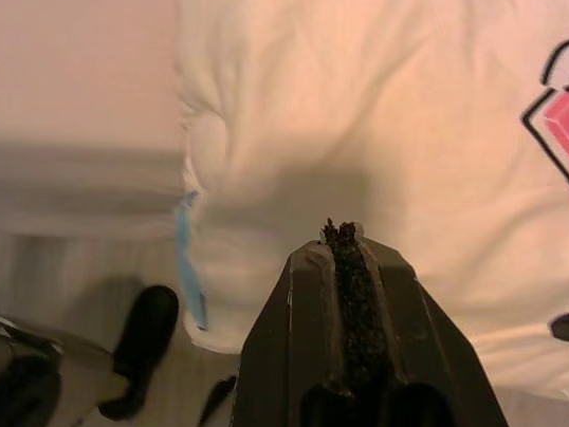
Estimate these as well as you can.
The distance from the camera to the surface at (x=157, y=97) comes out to twenty-two centimetres.
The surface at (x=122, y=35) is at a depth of twenty-two centimetres.
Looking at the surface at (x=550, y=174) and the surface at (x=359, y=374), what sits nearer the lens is the surface at (x=359, y=374).
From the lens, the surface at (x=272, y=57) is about fifteen centimetres away.
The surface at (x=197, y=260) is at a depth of nineteen centimetres.
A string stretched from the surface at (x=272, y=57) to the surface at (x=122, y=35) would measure eleven centimetres.
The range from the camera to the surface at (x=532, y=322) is eighteen centimetres.
